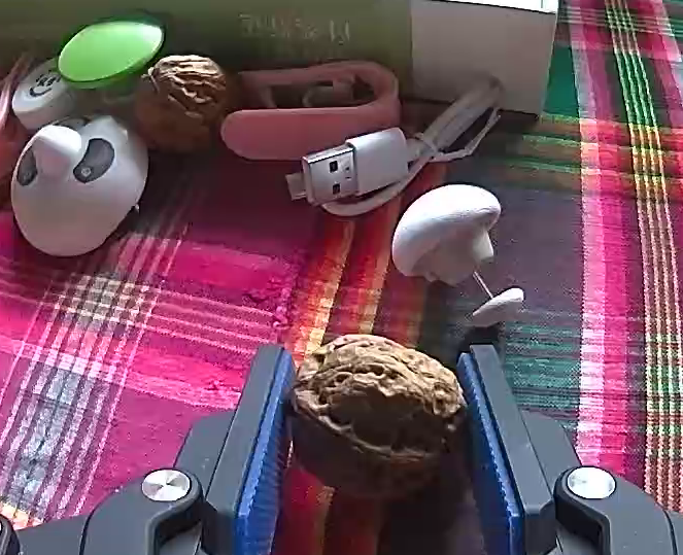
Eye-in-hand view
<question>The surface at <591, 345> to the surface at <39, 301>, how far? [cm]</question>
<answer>13.6 cm</answer>
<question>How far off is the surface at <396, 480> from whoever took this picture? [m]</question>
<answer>0.103 m</answer>
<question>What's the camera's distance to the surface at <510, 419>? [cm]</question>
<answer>9.2 cm</answer>
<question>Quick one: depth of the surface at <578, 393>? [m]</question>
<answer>0.126 m</answer>
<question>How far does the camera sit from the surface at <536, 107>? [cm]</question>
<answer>16.7 cm</answer>
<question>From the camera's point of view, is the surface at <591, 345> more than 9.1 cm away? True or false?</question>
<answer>True</answer>
